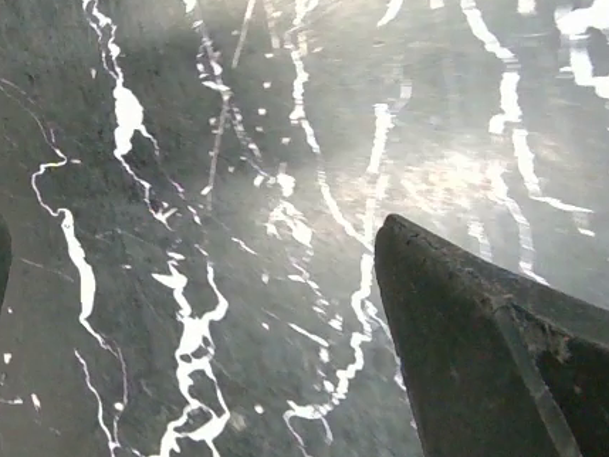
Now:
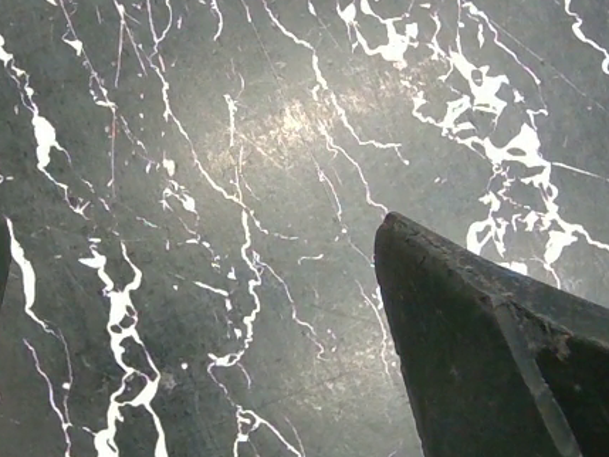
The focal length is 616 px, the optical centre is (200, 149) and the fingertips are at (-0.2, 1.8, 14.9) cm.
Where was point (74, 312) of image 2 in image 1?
[138, 332]
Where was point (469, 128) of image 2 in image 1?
out of view
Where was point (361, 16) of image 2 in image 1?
[591, 30]
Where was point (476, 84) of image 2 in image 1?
out of view
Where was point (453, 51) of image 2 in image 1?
out of view
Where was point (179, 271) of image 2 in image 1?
[273, 309]
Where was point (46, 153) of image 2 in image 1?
[127, 138]
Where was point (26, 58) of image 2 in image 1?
[114, 2]
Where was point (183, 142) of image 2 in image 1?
[310, 156]
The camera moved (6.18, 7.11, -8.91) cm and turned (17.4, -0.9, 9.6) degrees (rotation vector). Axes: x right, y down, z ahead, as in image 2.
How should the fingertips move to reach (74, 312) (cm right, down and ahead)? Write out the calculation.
Match in image 1: (138, 332)
Lens distortion: small
Corrected for the turn = (138, 332) rotated by (-17.4, 0.9, -9.6) degrees = (192, 571)
Disparity in y = 571 - 312 = 259 px
Pixels from centre = 571 - 149 = 422 px
Depth = (focal length * move down - pixels from centre * move ahead) / disparity = (616 * 7.11 - 422 * (-8.91)) / 259 = (4379.76 - (-3760.02)) / 259 = 8139.78 / 259 = 31.4 cm
Right of the camera = (x - centre x) * depth / focal length = (74 - 200) * 31.4 / 616 = -6.4 cm
Down from the camera = (y - centre y) * depth / focal length = (312 - 149) * 31.4 / 616 = 8.3 cm
From the fingertips = (right, down, depth) - fingertips = (-6.4, 8.3, 31.4) - (-0.2, 1.8, 14.9) = (-6.2, 6.5, 16.5) cm
Between the fingers? no
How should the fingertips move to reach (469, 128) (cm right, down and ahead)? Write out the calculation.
Match in image 1: out of view, so can't triangulate
Depth by eye ≈ 31.4 cm
Right of the camera = (x - centre x) * depth / focal length = (469 - 200) * 31.4 / 616 = 13.7 cm
Down from the camera = (y - centre y) * depth / focal length = (128 - 149) * 31.4 / 616 = -1.1 cm
From the fingertips = (right, down, depth) - fingertips = (13.7, -1.1, 31.4) - (-0.2, 1.8, 14.9) = (13.9, -2.9, 16.5) cm
Between the fingers? no
